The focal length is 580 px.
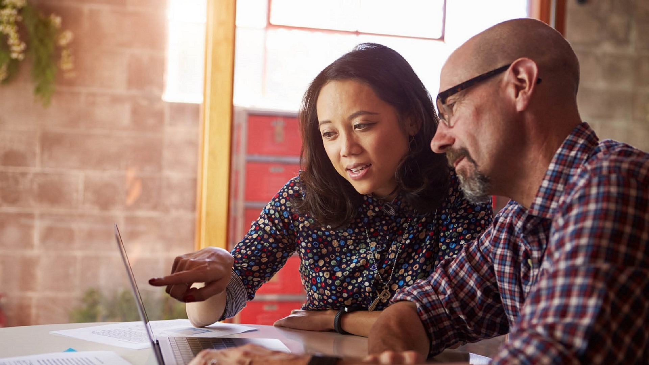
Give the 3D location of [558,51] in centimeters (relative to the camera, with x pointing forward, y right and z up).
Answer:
(106, 42, 24)

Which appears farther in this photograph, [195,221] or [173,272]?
[195,221]

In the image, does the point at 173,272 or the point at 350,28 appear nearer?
the point at 173,272

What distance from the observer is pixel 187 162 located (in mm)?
3123

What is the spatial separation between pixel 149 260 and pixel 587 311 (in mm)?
2751

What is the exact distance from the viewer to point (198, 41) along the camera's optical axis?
10.3 feet

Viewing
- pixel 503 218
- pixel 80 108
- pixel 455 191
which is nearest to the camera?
pixel 503 218

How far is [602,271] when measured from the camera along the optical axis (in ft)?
2.22

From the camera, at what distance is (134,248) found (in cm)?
309

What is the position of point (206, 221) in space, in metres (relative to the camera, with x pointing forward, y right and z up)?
(3.06, -0.62, -0.20)

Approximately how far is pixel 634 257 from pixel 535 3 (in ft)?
10.00

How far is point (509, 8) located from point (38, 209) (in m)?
2.82

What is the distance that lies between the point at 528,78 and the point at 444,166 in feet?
2.03

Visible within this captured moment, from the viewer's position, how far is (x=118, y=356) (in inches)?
43.1

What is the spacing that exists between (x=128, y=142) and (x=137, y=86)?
299mm

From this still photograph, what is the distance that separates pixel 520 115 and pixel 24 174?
2.71 meters

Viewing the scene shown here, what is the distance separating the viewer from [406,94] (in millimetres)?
1603

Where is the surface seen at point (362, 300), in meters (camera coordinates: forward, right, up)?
(1.58, 0.10, -0.32)

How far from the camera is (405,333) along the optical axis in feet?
3.81

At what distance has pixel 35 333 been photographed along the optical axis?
1.31m

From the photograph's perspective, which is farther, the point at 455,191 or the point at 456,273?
the point at 455,191

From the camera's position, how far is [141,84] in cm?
308

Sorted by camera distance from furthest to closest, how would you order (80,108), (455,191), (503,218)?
(80,108), (455,191), (503,218)
